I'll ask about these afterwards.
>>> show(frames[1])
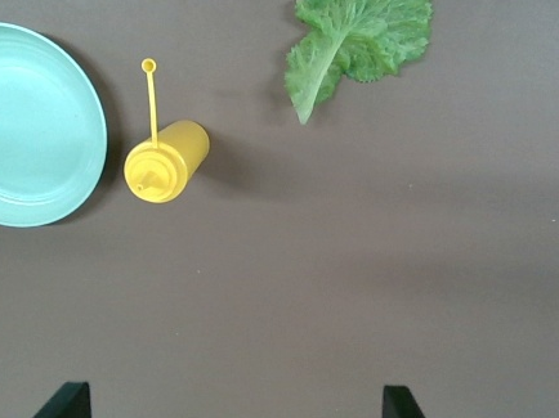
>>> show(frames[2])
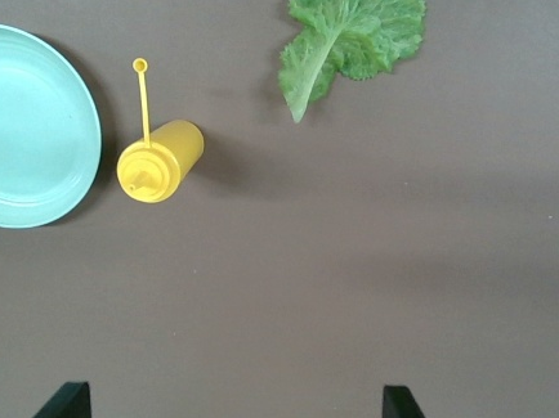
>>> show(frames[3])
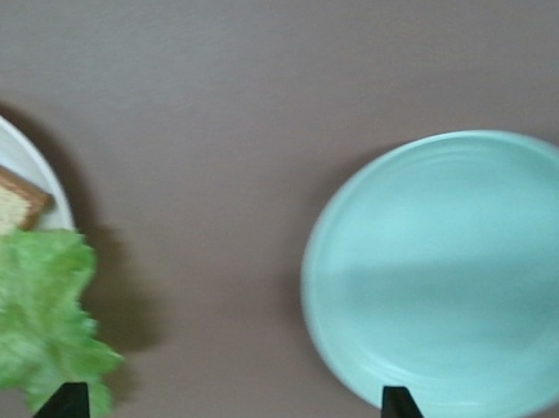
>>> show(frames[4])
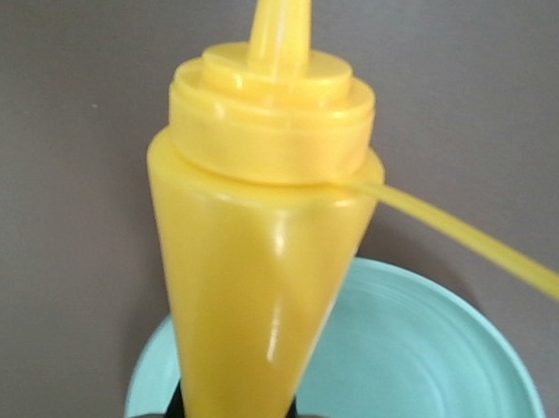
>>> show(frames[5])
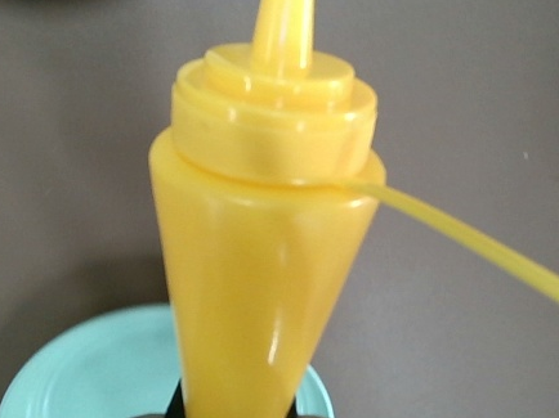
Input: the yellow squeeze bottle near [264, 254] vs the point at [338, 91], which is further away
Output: the point at [338, 91]
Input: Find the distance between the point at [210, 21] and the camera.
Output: about 9.6 inches
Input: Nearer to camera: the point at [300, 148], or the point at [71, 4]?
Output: the point at [300, 148]
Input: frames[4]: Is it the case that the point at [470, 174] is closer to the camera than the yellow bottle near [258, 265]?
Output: no
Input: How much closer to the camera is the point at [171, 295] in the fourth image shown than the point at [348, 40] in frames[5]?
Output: 5.5 inches
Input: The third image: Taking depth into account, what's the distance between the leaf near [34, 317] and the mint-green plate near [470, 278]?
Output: about 11.7 inches
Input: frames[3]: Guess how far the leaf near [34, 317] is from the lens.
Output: about 13.2 inches
